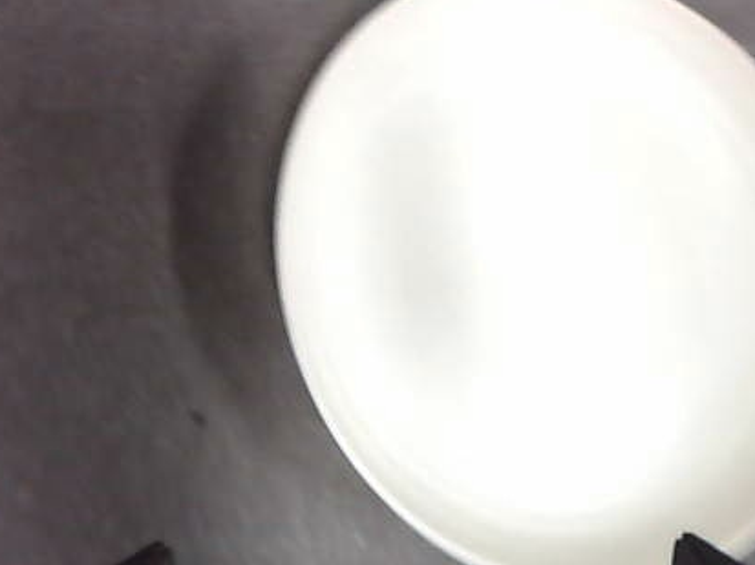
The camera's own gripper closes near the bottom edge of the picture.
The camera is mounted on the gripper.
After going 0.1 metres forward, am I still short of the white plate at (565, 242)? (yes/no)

yes

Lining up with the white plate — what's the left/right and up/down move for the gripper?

right: 0.048 metres, then up: 0.009 metres

